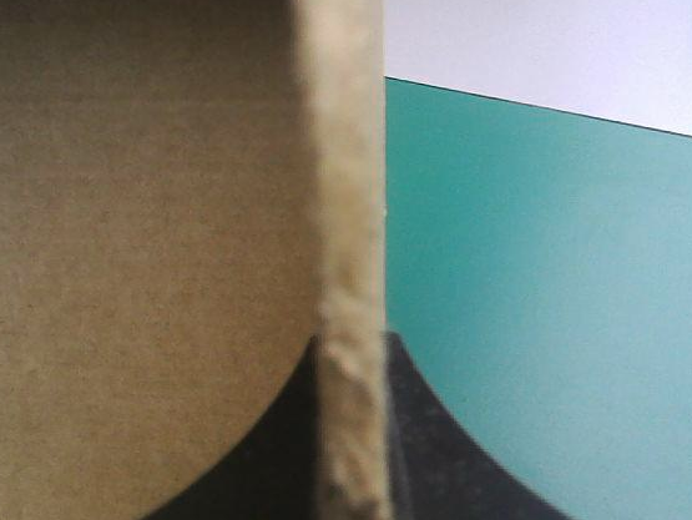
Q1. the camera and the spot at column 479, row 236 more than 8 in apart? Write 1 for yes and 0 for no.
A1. 1

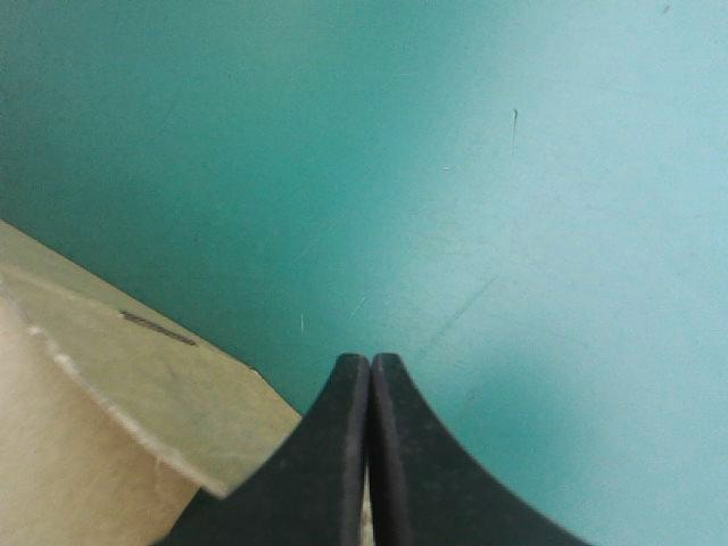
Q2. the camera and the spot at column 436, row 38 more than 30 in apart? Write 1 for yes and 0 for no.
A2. 0

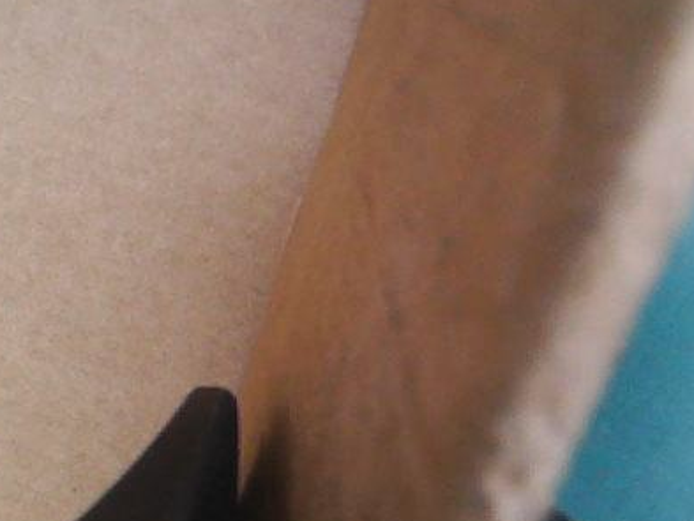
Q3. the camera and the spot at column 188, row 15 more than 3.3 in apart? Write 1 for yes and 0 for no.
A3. 1

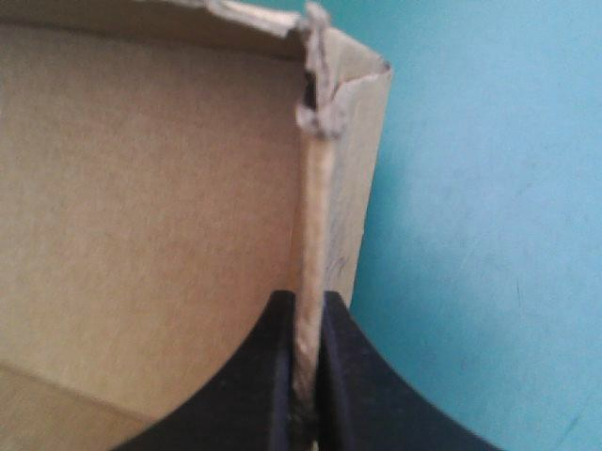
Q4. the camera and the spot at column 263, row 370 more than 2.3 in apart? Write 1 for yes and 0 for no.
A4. 1

